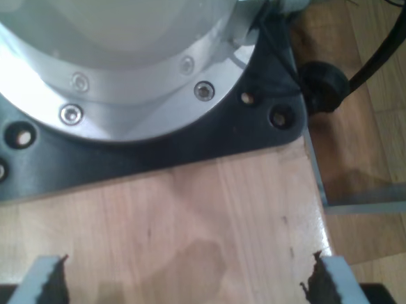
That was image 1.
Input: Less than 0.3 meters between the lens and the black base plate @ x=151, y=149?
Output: Yes
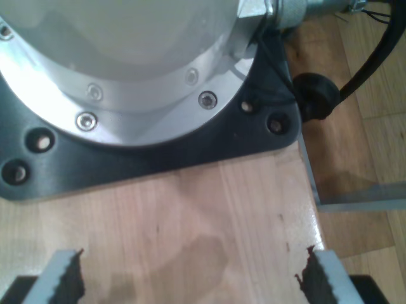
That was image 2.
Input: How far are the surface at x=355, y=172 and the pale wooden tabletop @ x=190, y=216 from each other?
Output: The distance is about 0.966 meters.
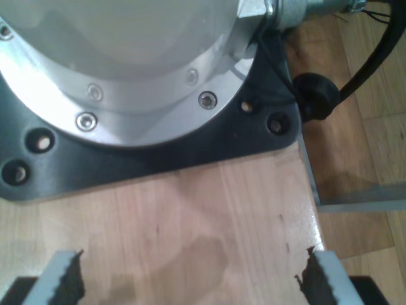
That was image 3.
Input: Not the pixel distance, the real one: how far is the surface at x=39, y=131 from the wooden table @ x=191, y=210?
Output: roughly 0.075 meters
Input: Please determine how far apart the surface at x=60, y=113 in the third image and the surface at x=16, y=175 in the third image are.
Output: Best guess: 0.036 meters.
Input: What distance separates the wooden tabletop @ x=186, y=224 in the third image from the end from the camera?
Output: Its depth is about 0.180 meters.
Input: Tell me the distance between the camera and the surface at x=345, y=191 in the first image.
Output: It's about 1.045 meters away.
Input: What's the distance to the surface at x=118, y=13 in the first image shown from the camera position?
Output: The camera is 0.078 meters from the surface at x=118, y=13 in the first image shown.
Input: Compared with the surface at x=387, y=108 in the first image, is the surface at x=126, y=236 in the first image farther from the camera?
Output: No
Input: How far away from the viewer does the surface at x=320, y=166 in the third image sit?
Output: Maybe 1.048 meters.
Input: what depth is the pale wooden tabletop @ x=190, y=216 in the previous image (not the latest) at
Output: I'd say 0.180 meters.
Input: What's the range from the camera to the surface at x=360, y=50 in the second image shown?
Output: 1.106 meters or so.
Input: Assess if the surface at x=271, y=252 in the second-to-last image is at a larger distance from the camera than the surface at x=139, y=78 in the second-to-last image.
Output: Yes
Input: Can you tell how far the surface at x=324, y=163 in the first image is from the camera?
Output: Looks like 1.049 meters.
